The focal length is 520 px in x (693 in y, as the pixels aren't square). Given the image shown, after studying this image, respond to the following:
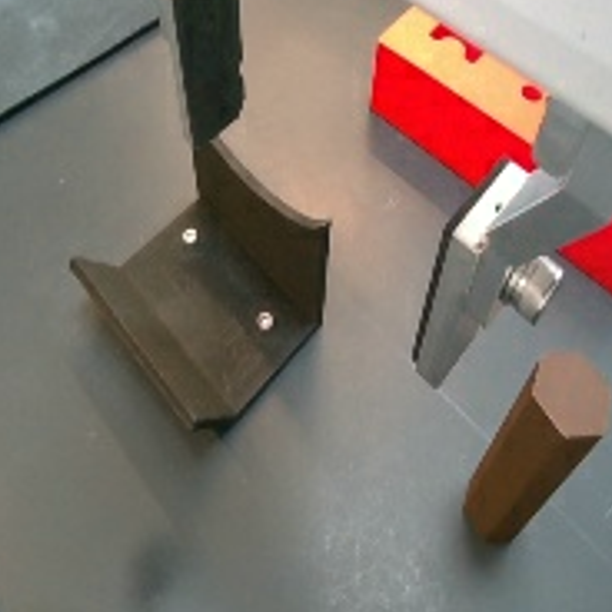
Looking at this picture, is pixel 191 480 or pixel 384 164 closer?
pixel 191 480

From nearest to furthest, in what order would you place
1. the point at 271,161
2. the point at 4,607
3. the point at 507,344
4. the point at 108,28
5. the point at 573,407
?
1. the point at 573,407
2. the point at 4,607
3. the point at 507,344
4. the point at 271,161
5. the point at 108,28

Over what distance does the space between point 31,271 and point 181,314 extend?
115mm

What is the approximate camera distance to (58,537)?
27.6 cm

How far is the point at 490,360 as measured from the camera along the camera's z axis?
0.337m

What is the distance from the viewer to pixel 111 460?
29.7cm

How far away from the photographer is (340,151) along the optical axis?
0.420 metres

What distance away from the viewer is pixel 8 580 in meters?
0.265

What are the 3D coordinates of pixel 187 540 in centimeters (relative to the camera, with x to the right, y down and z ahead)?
(-6.4, 9.6, 27.9)

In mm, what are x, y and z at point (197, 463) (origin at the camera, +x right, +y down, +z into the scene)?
(-63, 69, 298)

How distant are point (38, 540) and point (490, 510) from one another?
24.1cm

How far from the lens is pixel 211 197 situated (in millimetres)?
365

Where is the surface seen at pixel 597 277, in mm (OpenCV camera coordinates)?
(203, -15, 367)

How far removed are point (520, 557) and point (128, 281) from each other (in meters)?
0.269

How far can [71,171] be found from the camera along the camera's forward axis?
401 millimetres

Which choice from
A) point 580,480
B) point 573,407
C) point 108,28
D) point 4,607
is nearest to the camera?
point 573,407

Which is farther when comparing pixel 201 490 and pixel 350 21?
pixel 350 21

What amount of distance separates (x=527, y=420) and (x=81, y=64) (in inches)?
16.56

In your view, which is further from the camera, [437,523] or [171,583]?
[437,523]

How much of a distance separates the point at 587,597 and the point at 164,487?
0.763 feet

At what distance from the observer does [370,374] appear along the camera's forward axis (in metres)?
0.329

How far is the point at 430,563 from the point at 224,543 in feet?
0.366

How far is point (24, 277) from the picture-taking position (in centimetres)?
35.3
